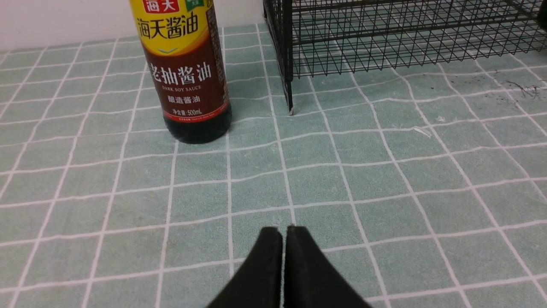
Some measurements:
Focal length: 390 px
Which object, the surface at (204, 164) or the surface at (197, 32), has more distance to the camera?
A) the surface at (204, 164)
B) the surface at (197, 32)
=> A) the surface at (204, 164)
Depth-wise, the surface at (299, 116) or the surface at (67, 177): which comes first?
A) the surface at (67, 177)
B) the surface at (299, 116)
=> A) the surface at (67, 177)
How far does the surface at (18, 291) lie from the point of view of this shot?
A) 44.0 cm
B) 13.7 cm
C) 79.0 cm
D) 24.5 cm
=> D) 24.5 cm
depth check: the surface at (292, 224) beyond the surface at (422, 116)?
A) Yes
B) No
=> B) No
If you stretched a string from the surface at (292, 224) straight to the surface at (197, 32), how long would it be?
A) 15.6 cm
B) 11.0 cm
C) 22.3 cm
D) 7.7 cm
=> A) 15.6 cm
